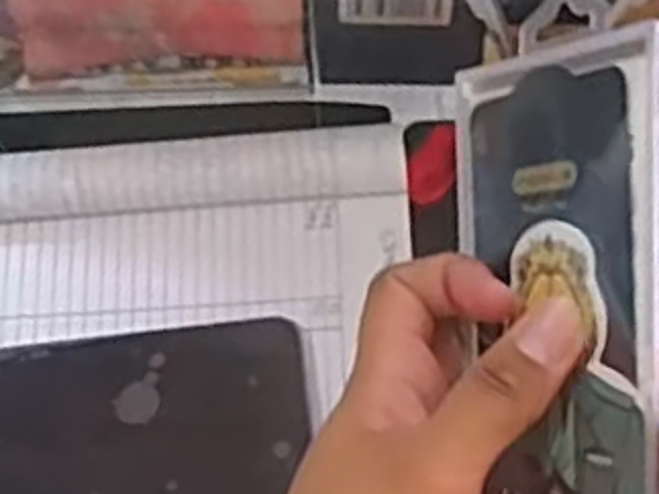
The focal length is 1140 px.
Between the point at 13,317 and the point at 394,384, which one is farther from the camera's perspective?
the point at 13,317

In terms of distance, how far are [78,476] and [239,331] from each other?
79 mm

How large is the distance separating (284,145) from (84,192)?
83 mm

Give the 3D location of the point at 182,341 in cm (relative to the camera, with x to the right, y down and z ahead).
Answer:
(-5.6, 3.6, 43.8)

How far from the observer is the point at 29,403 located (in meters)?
0.430

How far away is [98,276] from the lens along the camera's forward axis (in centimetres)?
46.4

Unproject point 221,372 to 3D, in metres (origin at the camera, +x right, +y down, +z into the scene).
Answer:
(-0.041, 0.048, 0.437)

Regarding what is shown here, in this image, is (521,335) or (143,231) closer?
(521,335)

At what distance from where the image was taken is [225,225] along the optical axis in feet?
1.528

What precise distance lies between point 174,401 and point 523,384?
17.1 cm

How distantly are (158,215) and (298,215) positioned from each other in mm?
58

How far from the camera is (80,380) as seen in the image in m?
0.433

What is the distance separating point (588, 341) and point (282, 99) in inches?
9.26

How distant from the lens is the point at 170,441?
0.433 metres

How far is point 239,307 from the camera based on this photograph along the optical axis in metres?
0.451

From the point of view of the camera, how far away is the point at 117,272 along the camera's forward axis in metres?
0.464

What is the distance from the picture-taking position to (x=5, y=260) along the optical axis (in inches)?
18.41

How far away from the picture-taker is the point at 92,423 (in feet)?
1.418

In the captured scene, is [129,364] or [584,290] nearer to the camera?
[584,290]

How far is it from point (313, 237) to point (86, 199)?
0.094 meters

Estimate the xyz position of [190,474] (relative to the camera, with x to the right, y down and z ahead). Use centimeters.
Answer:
(-5.2, 8.5, 43.0)
